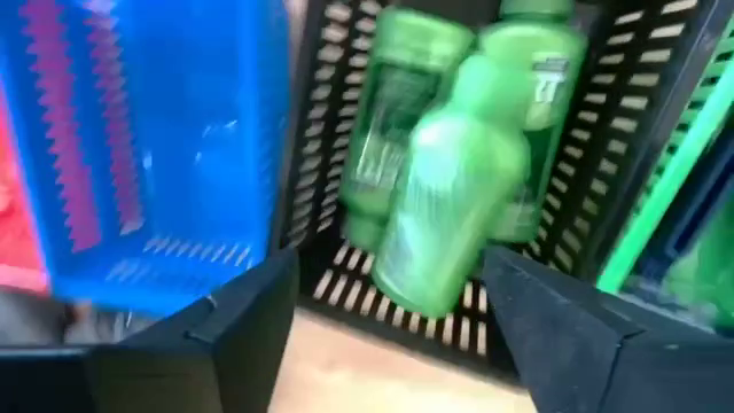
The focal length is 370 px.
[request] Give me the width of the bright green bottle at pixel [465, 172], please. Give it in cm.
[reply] 3.7 cm.
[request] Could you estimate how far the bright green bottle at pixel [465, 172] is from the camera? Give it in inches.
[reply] 4.8 in.
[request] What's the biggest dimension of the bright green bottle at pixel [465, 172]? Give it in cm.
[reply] 9.4 cm.
